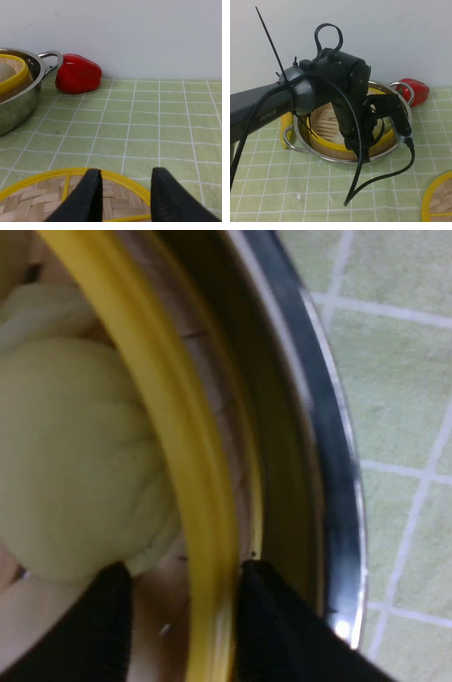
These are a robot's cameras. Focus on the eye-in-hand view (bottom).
**Does the camera see the bun at column 55, row 461 from a shorter distance than the spot at column 389, row 340?
A: No
B: Yes**
B

**Does the camera see the spot at column 143, row 318 from a shorter distance than the spot at column 376, row 350?
A: No
B: Yes**
B

**Does the camera see the spot at column 412, row 392 from a shorter distance than the spot at column 89, row 652?
A: Yes
B: No**
B

**Does the camera see the spot at column 238, row 443 from a shorter distance than the spot at column 119, row 268?
A: No
B: Yes**
A

**So how far is the spot at column 412, row 392 from the bun at column 55, row 461?
A: 6.3 centimeters
B: 9.9 centimeters**
B

**Using depth, how far is the spot at column 376, row 350 from the spot at column 89, row 652?
A: 5.7 centimeters
B: 22.7 centimeters
C: 2.9 centimeters
D: 11.4 centimeters**
D

